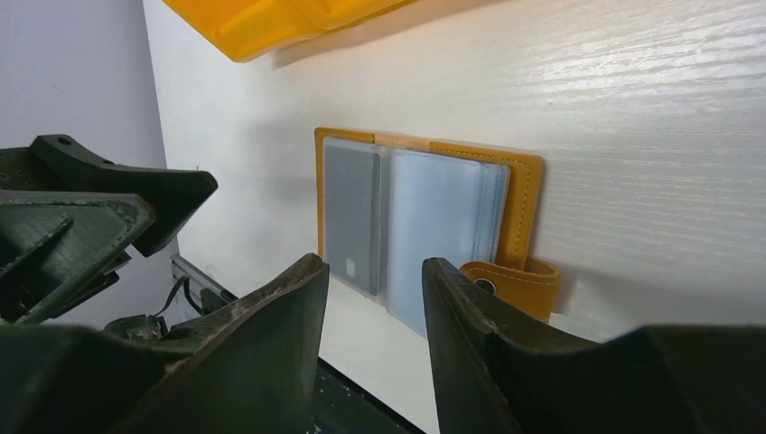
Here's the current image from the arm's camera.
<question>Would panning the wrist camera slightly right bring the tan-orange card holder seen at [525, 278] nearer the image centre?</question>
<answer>Yes.</answer>
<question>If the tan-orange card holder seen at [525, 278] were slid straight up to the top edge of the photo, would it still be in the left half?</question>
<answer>No.</answer>
